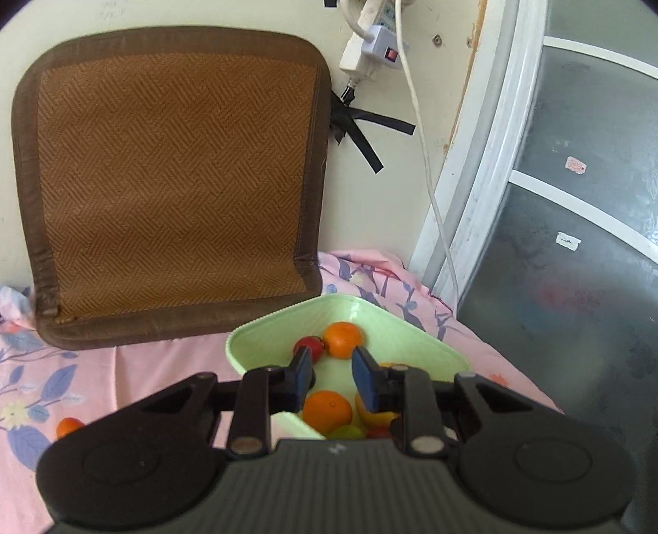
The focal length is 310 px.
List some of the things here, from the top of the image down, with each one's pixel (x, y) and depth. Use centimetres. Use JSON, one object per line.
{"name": "white plug adapter", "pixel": [383, 49], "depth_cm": 28.0}
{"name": "brown woven seat cushion", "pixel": [170, 180], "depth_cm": 28.6}
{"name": "light green plastic basket", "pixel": [270, 339], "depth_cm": 27.0}
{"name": "orange fruit", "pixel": [340, 339], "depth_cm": 30.2}
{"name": "red fruit", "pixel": [316, 345], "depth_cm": 28.8}
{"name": "orange fruit", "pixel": [325, 411], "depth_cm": 21.0}

